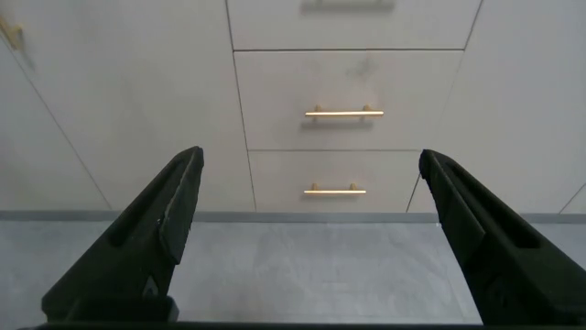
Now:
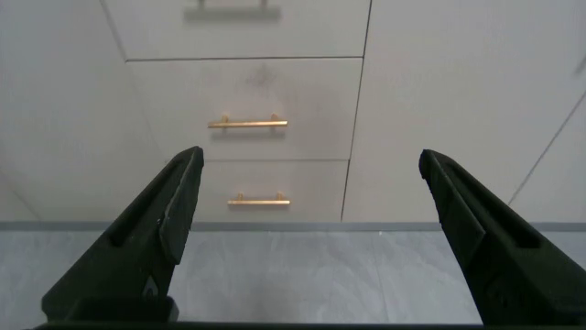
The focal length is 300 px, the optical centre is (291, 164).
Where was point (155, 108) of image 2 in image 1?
[254, 98]
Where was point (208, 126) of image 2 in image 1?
[304, 114]
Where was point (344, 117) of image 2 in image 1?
[433, 108]
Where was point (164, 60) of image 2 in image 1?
[274, 52]
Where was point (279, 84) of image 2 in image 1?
[379, 75]
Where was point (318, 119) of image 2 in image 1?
[407, 110]
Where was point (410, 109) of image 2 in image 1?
[497, 100]
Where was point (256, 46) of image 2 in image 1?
[366, 38]
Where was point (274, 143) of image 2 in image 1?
[360, 133]
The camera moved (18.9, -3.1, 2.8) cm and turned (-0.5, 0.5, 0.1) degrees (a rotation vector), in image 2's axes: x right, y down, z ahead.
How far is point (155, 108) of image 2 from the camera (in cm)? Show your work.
In image 1: (254, 98)
Lens distortion: small
Corrected for the turn = (254, 98) rotated by (0.5, -0.5, -0.1) degrees = (251, 95)
Parallax in x = 251 - 155 = 96 px
Pixels from centre = 251 - 291 = -40 px
Depth = (focal length · move right - pixels from centre · move ahead) / parallax = (300 · 18.9 - (-40) · 2.8) / 96 = (5670 - (-112)) / 96 = 5782 / 96 = 60.2 cm
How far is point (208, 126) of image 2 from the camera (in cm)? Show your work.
In image 1: (304, 114)
Lens distortion: small
Corrected for the turn = (304, 114) rotated by (0.5, -0.5, -0.1) degrees = (301, 111)
Parallax in x = 301 - 208 = 93 px
Pixels from centre = 301 - 291 = 10 px
Depth = (focal length · move right - pixels from centre · move ahead) / parallax = (300 · 18.9 - 10 · 2.8) / 93 = (5670 - 28) / 93 = 5642 / 93 = 60.7 cm
